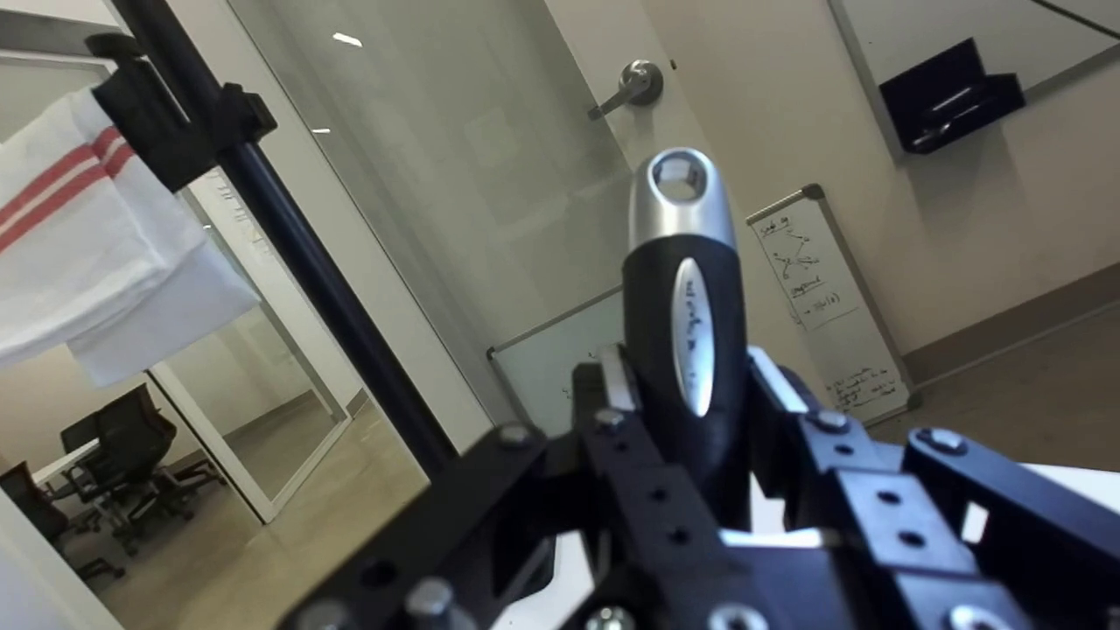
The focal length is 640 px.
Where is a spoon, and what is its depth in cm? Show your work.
Location: (687, 324)
Endpoints: (625, 341), (746, 336)
Size in pixels = √((746 − 625)² + (341 − 336)²) = 121 px
Physical size ≈ 2.8 cm
Depth = focal length × physical size ÷ size in pixels = 640 × 2.8 ÷ 121 = 14.8 cm
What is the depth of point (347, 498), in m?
3.041
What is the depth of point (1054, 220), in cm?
154.4
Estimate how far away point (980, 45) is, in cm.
145.1
